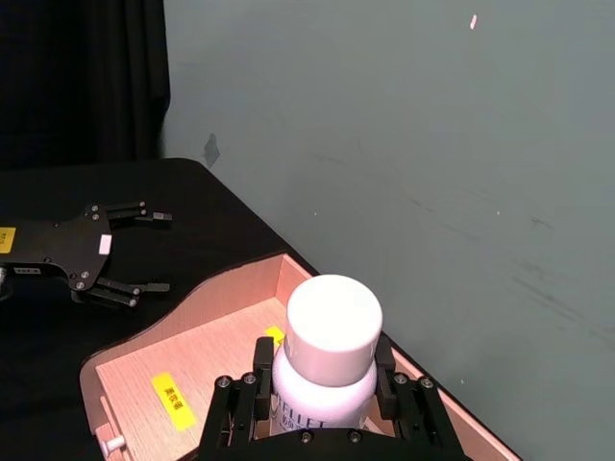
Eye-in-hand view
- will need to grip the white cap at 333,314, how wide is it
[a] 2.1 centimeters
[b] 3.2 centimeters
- b
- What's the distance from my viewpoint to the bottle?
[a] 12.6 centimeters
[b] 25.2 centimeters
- a
